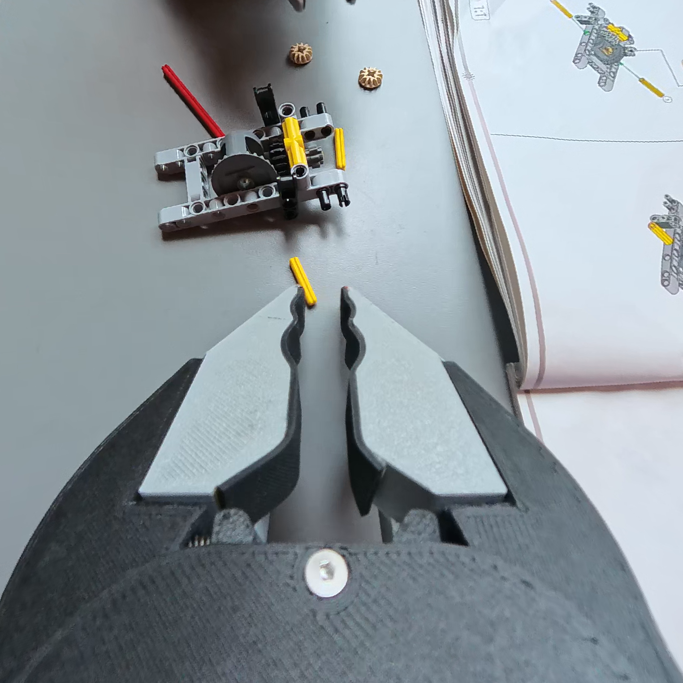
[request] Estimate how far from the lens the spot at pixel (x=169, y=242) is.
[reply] 16.1 cm or so.
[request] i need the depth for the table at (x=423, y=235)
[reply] Around 17.0 cm.
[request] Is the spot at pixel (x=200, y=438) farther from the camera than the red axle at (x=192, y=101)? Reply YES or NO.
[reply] NO.
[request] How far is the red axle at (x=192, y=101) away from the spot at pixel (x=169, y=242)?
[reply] About 7.8 cm apart.
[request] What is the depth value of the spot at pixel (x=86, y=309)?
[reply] I'd say 15.2 cm.
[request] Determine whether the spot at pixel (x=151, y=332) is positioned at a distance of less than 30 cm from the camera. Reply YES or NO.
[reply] YES.
